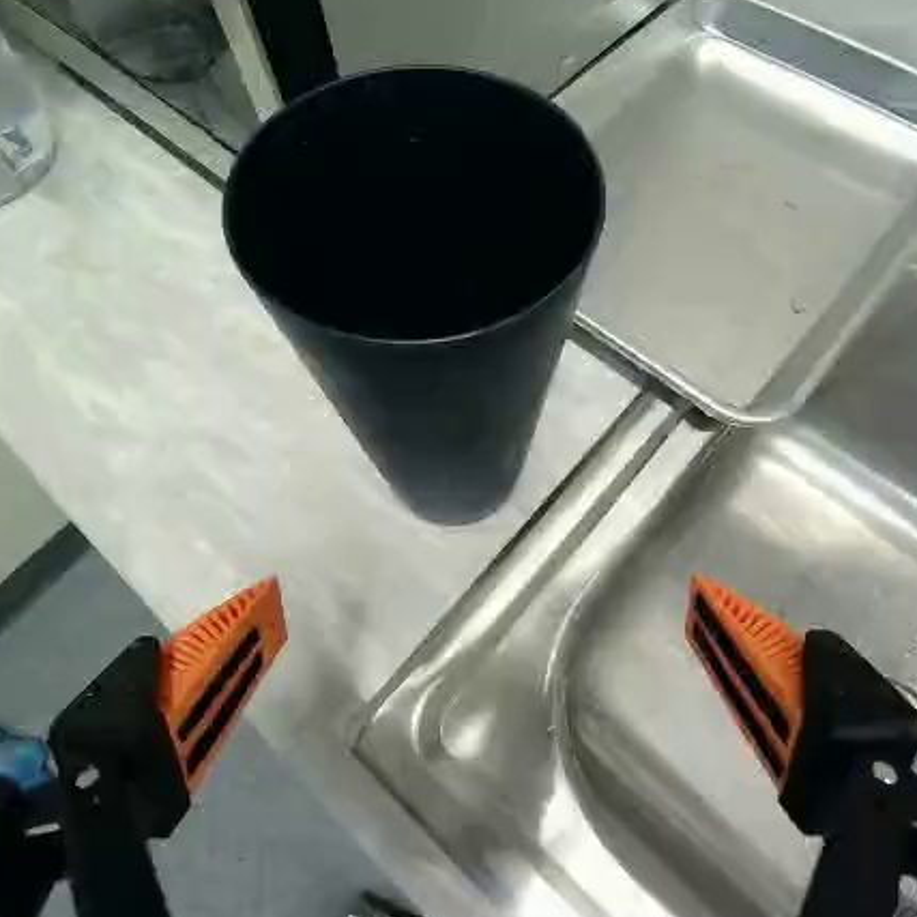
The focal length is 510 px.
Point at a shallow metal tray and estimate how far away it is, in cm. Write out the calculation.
Position in the image: (784, 162)
Edges: (580, 77), (886, 285)
Size in the image = √((886 − 580)² + (285 − 77)²) = 370 px
True size ≈ 23.2 cm
Depth = focal length × true size ÷ size in the image = 510 × 23.2 ÷ 370 = 32.0 cm
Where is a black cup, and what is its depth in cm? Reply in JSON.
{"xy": [415, 209], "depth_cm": 16.5}
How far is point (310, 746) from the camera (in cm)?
22.0
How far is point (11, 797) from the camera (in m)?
0.100
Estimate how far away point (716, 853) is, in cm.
37.8
